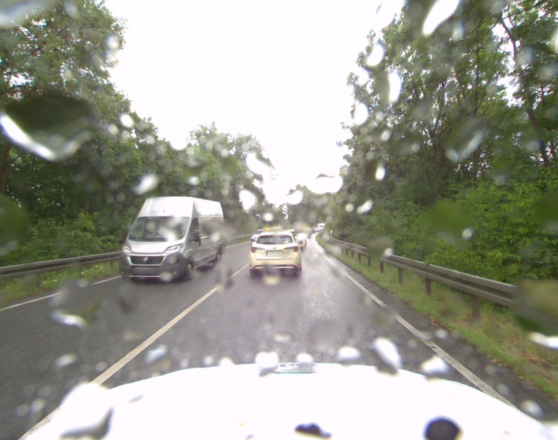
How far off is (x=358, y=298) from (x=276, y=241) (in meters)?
4.80

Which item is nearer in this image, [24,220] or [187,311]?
[187,311]

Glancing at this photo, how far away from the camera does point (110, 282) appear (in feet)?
35.6

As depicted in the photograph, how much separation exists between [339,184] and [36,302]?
32083 millimetres

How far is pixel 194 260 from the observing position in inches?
452

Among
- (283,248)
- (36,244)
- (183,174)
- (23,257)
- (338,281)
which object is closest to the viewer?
(338,281)

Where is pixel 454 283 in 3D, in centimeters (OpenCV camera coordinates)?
(297, 108, 601)

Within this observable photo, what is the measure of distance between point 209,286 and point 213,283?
1.41 ft

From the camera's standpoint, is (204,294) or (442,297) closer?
(442,297)

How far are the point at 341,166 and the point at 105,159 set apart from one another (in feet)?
74.5

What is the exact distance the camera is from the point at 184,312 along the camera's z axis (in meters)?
6.63

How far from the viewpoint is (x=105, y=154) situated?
17827 mm

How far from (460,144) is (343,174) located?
1212cm

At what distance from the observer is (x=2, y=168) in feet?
51.4

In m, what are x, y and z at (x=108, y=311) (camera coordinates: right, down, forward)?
(-3.21, 1.72, 6.75)

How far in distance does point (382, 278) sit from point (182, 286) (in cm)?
546

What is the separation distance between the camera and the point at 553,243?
6.55 metres

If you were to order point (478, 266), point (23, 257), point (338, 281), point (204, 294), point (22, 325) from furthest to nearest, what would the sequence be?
1. point (23, 257)
2. point (338, 281)
3. point (204, 294)
4. point (478, 266)
5. point (22, 325)

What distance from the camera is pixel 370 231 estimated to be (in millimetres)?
20807

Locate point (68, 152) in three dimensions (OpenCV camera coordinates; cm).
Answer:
(-1086, -344, 1871)

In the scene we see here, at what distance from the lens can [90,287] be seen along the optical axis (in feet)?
31.9

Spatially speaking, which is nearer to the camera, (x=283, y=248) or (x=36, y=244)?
(x=283, y=248)

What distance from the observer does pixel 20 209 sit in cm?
1790
